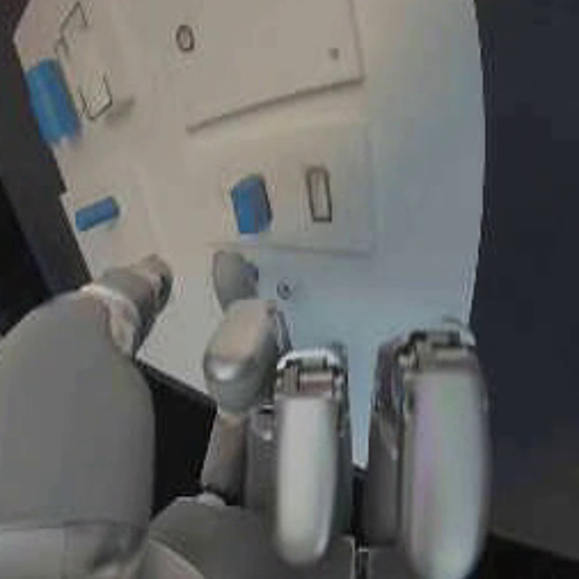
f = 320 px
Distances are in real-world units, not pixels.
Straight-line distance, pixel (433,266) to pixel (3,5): 45.7cm.
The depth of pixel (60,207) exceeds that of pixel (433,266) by 12.4cm.
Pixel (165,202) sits 21.4cm from the camera.
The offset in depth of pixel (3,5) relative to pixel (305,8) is 6.8cm.
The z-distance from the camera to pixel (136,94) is 18.5cm.
